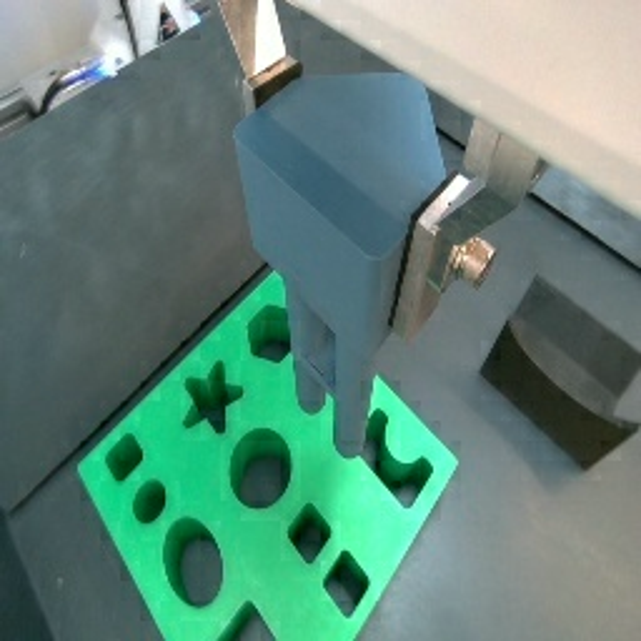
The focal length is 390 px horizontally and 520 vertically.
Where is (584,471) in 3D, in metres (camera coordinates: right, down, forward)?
(0.266, 0.109, 0.379)

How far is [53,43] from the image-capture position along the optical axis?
2.171 ft

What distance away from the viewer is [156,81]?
0.394 metres

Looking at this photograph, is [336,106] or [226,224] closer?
[336,106]

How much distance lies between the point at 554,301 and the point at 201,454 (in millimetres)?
383

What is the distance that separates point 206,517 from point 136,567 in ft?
0.187

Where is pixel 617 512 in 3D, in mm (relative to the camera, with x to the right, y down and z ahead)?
(284, 132, 363)

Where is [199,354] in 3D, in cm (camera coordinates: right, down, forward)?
(-11.0, 2.3, 37.9)

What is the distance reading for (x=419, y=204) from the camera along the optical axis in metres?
0.122

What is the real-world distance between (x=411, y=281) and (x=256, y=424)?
0.817ft

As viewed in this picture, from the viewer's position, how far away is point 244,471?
370 mm

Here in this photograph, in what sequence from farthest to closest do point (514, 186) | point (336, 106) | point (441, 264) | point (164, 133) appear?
point (164, 133) → point (336, 106) → point (441, 264) → point (514, 186)

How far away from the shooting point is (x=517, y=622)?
0.325 meters

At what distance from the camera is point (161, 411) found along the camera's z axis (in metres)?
0.353

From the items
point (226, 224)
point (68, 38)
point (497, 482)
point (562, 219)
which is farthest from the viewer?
point (68, 38)

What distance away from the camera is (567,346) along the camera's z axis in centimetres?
40.7

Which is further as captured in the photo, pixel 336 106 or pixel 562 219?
pixel 562 219

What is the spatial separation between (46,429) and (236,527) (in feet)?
0.677

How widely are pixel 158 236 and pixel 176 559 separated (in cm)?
23.6

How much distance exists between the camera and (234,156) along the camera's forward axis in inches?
17.44

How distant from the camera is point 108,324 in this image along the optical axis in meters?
0.390

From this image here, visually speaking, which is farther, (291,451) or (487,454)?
(487,454)

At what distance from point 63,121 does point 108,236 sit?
0.085m
